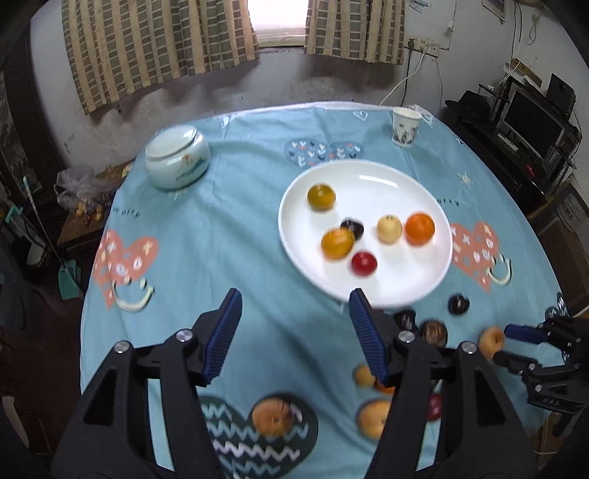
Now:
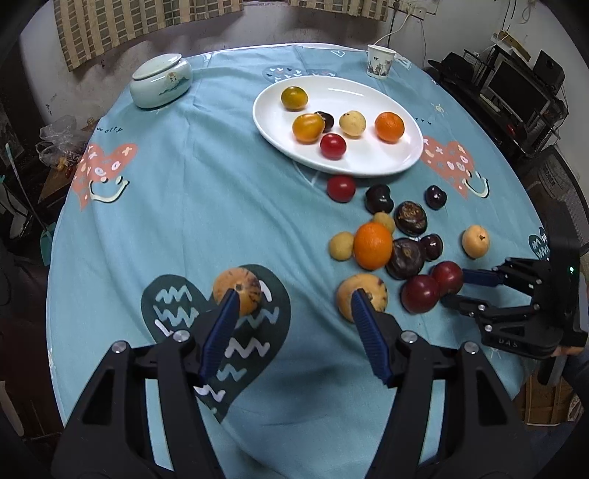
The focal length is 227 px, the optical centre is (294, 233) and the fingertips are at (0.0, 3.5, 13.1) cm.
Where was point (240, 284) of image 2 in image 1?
[277, 418]
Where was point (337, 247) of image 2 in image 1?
[361, 379]
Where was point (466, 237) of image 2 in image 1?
[482, 342]
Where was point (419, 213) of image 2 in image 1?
[441, 332]
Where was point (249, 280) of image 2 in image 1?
[284, 414]
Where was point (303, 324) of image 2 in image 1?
[328, 436]
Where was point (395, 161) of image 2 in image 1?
[425, 276]
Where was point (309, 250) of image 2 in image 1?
[337, 380]
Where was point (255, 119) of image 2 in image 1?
[281, 232]
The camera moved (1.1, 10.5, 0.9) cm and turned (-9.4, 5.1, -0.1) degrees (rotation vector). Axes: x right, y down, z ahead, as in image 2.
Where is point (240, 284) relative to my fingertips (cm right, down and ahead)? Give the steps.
In image 1: (277, 418)
Lens distortion: too large to triangulate
Depth by eye ~ 17.5 cm
Right of the camera ~ -4.4 cm
Down from the camera ~ 4.1 cm
Offset = (right, down, depth) - fingertips = (-4.4, 4.1, 17.5) - (0.0, 3.5, 13.1) = (-4.4, 0.6, 4.4) cm
Between the fingers? no
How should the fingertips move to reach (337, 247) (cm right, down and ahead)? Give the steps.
In image 1: (361, 379)
Lens distortion: too large to triangulate
Depth by eye ~ 21.1 cm
Right of the camera = (x - centre x) * depth / focal length = (337 - 294) * 21.1 / 227 = 4.0 cm
Down from the camera = (y - centre y) * depth / focal length = (247 - 233) * 21.1 / 227 = 1.3 cm
Offset = (right, down, depth) - fingertips = (4.0, 1.3, 21.1) - (0.0, 3.5, 13.1) = (4.0, -2.2, 8.0) cm
Between the fingers? no
